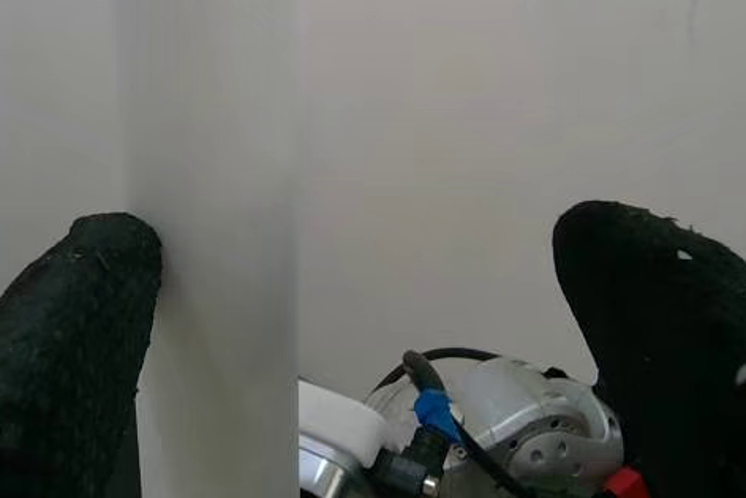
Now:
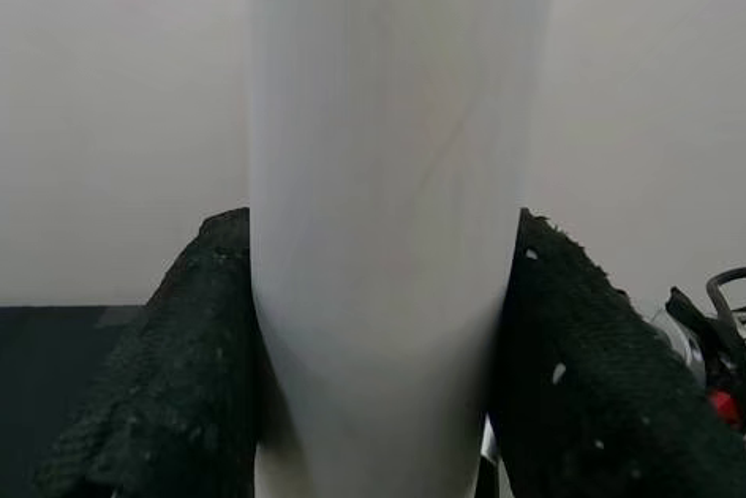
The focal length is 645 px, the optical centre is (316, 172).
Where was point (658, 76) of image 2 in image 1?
[618, 161]
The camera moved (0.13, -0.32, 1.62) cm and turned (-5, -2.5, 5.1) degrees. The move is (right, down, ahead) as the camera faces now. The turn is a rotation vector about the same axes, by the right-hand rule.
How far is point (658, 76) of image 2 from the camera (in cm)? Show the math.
In image 1: (618, 161)
Lens distortion: small
With the camera's turn undone = (618, 161) rotated by (5, 2.5, -5.1) degrees = (651, 75)
Shift in x = 651 - 658 = -7 px, too small to triangulate
Estimated depth ≈ 55.3 cm
